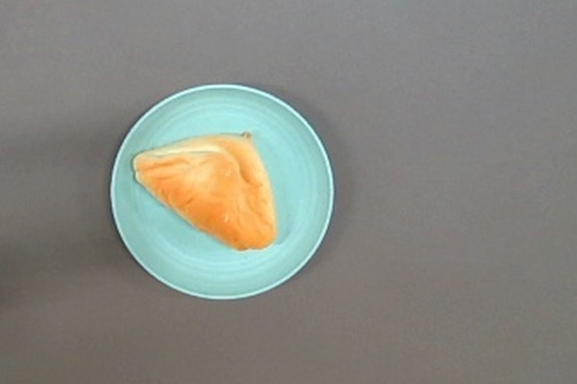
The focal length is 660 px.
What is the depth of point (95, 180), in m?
0.613
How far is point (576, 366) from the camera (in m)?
0.638
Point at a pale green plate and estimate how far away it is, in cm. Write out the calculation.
Location: (192, 262)
Opposite edges: (111, 192), (331, 192)
Apparent size = 331 − 111 = 220 px
True size ≈ 20.0 cm
Depth = focal length × true size ÷ apparent size = 660 × 20.0 ÷ 220 = 60.0 cm
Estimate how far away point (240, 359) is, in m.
0.646
